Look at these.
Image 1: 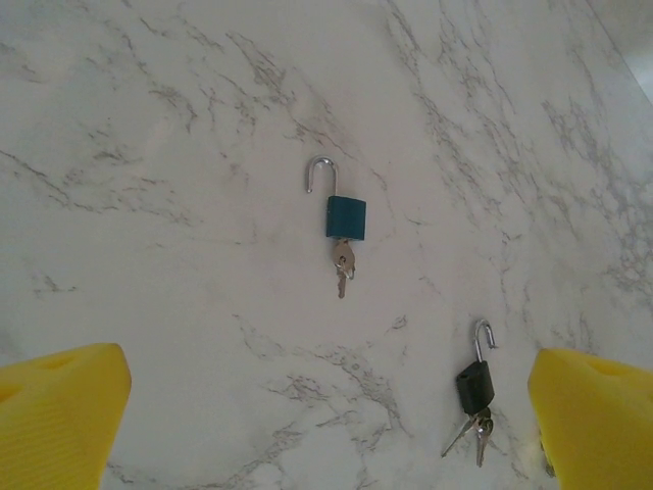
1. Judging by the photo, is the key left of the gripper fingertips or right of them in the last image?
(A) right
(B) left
A
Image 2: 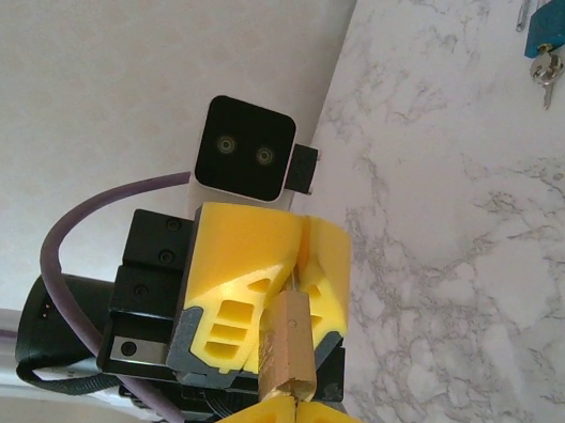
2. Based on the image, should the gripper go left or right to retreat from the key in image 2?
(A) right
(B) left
B
